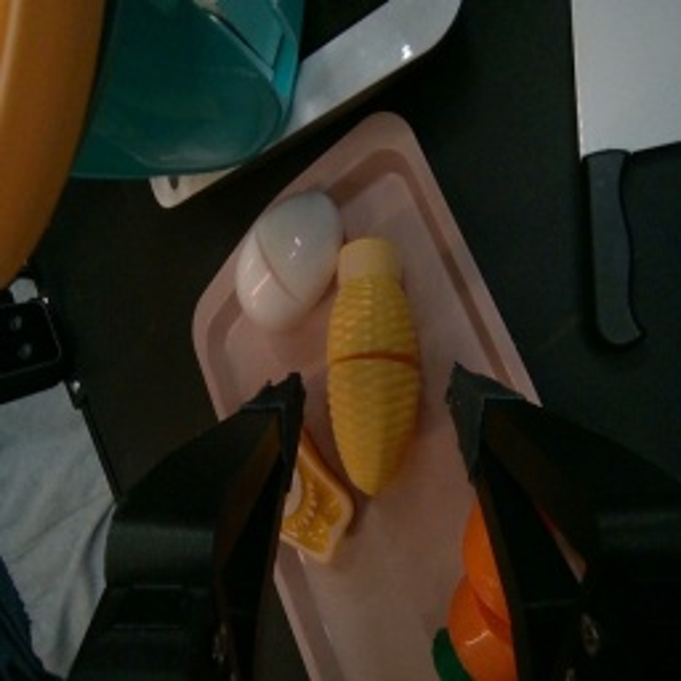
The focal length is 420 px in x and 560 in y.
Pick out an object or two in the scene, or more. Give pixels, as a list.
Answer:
- pink plate (458, 317)
- corn (371, 403)
- white egg (288, 248)

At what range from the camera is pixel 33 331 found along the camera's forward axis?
282 mm

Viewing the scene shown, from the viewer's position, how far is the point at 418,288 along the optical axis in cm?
17.7

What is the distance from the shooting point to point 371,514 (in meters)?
0.190

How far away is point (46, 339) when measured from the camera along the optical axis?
285mm

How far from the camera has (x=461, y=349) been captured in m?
0.171
